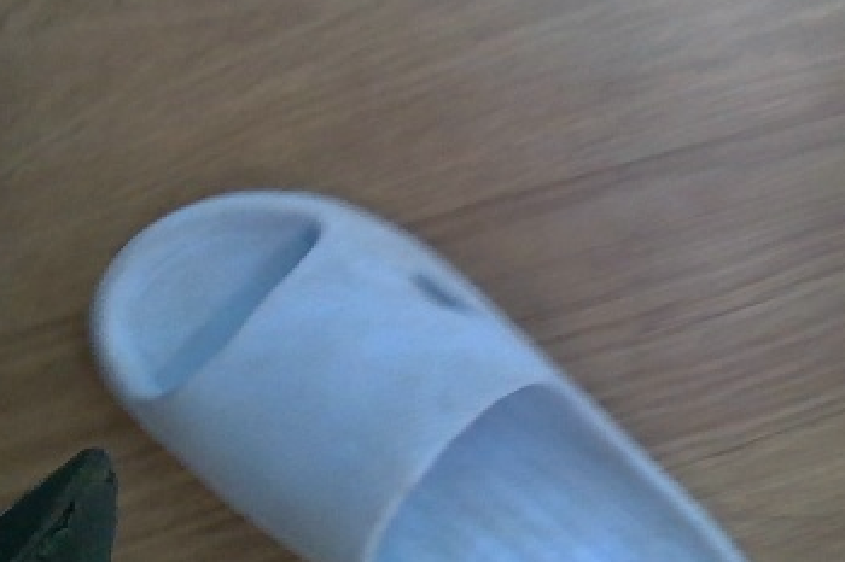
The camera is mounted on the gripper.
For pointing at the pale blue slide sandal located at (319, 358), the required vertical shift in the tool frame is down.
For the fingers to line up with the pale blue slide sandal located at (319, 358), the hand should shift 4.3 centimetres left.
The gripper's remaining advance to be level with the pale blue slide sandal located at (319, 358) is 15.8 centimetres.
